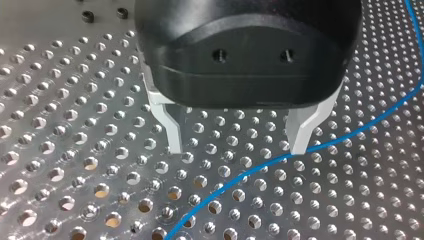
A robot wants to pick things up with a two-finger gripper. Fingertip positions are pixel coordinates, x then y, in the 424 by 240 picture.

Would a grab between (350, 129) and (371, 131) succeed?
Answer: No

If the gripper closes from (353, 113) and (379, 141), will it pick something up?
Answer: Yes

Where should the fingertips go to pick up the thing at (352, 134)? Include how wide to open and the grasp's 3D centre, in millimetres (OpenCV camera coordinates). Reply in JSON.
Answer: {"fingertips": [[353, 120], [369, 141]], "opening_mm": 23, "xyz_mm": [132, 1, 277]}

